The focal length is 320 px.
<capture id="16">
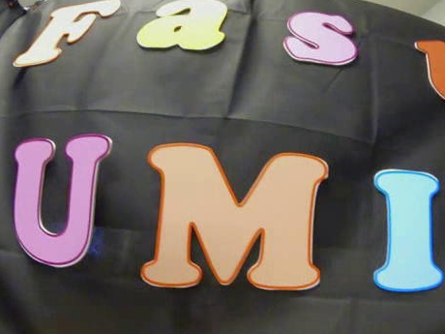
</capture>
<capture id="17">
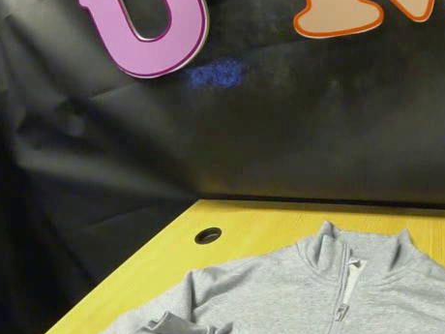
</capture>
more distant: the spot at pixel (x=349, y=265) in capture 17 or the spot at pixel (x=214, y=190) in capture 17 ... the spot at pixel (x=214, y=190) in capture 17
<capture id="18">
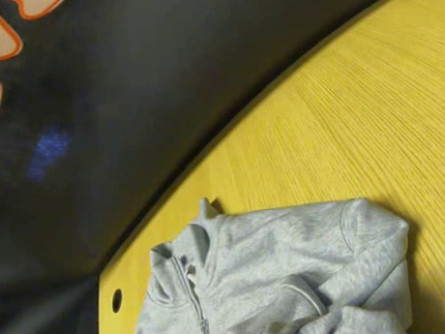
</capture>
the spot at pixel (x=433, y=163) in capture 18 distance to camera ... 20.9 cm
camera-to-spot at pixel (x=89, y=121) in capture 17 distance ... 65.3 cm
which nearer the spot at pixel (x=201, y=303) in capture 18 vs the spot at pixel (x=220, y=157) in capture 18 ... the spot at pixel (x=201, y=303) in capture 18
